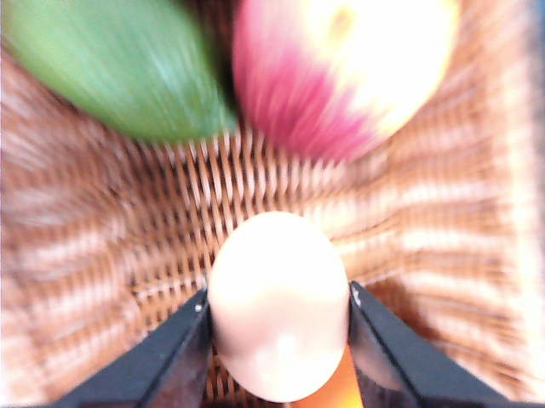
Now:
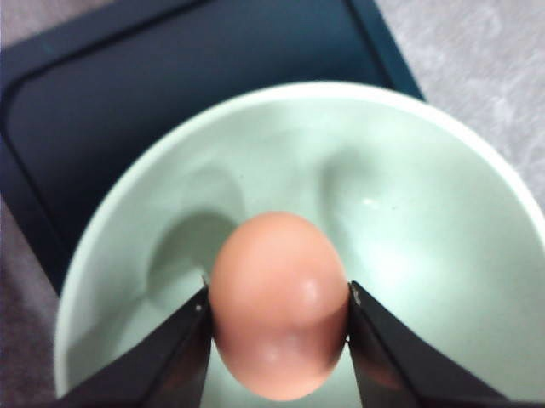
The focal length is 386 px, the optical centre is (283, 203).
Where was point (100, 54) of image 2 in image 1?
out of view
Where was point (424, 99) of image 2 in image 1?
out of view
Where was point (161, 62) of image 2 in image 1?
out of view
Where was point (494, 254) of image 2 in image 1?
out of view
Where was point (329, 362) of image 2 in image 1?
moved
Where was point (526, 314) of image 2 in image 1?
out of view
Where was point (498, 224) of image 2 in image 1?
out of view
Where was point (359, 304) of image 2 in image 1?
on the gripper
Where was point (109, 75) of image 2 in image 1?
out of view
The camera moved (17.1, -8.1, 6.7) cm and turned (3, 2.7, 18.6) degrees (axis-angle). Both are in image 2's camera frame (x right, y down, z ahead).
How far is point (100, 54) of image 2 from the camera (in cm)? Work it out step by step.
Same point in image 1: out of view, so can't triangulate
Depth by eye ≈ 14.8 cm
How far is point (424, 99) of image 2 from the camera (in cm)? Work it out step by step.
Same point in image 1: out of view, so can't triangulate
Depth by eye ≈ 16.5 cm
